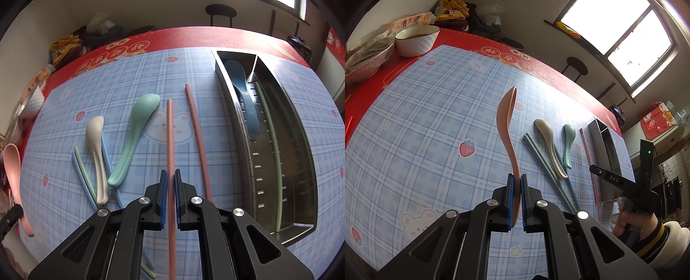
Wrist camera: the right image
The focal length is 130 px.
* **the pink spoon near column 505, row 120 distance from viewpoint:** 120 millimeters
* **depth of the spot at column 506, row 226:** 65 millimeters
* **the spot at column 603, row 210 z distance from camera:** 264 millimeters
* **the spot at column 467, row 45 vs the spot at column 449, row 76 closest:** The spot at column 449, row 76
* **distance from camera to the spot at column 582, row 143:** 346 millimeters
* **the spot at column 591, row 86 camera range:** 1257 millimeters
